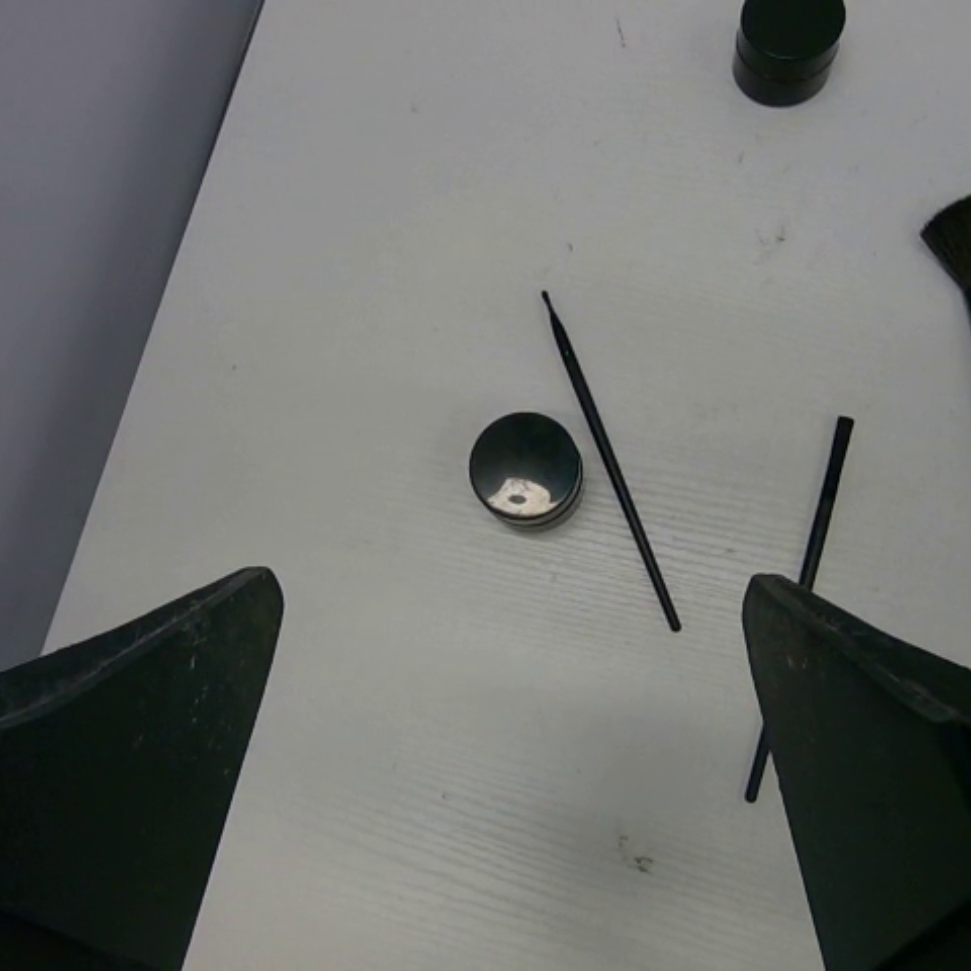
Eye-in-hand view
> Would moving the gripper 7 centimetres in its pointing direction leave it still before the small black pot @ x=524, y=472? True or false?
True
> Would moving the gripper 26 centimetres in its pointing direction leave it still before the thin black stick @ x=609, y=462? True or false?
False
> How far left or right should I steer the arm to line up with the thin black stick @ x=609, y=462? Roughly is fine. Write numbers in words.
Right four centimetres
